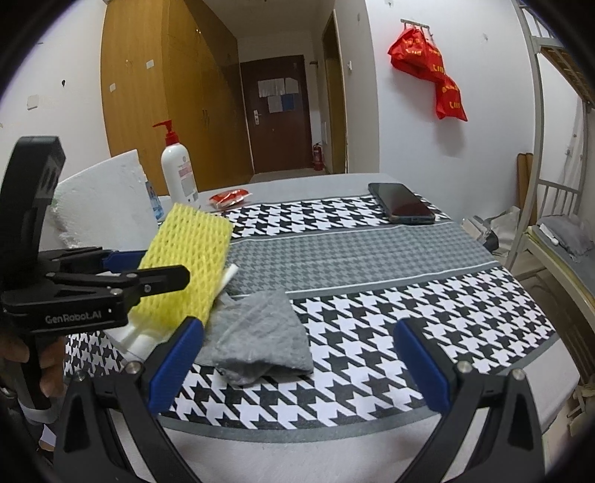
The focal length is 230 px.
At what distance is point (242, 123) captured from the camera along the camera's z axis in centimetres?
302.2

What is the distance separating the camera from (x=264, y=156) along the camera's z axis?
361.6 cm

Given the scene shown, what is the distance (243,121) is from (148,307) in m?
3.694

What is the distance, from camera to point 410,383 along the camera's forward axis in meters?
0.121

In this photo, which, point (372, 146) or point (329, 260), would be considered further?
point (372, 146)

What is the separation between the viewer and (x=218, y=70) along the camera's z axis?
1847 millimetres

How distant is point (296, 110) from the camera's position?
318.7 cm

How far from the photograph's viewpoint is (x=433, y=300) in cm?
17.8

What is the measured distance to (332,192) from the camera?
0.428 metres

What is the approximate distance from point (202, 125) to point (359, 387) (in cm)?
212.0

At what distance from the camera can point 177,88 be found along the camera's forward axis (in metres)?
1.119

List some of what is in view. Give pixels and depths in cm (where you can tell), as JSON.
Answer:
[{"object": "sleeve", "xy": [186, 260]}, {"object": "houndstooth mat", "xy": [367, 337], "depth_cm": 15.9}, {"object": "grey cloth", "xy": [260, 331], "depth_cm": 15.5}]

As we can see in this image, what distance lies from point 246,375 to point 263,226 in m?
0.234

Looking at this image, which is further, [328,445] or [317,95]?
[317,95]

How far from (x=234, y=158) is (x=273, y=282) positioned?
9.204 ft

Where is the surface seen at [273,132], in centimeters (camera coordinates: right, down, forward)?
(-39.7, -200.3, 338.4)

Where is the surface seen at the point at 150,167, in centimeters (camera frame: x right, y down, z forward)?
(-102.4, -59.2, 125.6)

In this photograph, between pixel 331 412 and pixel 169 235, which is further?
pixel 169 235
